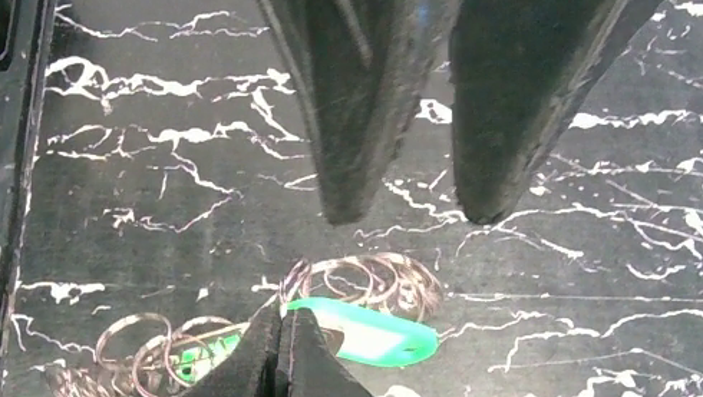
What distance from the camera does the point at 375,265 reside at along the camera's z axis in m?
0.357

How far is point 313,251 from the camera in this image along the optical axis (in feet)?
1.159

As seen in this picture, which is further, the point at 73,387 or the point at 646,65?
the point at 646,65

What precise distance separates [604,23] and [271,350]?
0.310 feet

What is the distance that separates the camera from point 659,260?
1.310 feet

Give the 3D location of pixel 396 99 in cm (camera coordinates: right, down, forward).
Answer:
(0.8, -1.9, 12.1)

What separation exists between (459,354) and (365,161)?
0.244 metres

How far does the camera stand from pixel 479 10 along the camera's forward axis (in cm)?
15.6

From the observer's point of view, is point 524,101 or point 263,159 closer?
point 524,101

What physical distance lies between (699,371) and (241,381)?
0.365 m

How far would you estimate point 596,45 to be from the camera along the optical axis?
13.6 cm

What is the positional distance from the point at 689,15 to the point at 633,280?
23.3 centimetres

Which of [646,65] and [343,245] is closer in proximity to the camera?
[343,245]

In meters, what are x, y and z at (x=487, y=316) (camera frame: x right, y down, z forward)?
(0.078, 0.068, 0.359)

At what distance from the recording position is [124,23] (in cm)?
39.1

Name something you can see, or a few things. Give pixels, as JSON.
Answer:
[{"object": "green key", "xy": [370, 333]}]

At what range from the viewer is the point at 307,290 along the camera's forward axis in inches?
13.48

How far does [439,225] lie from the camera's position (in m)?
0.377
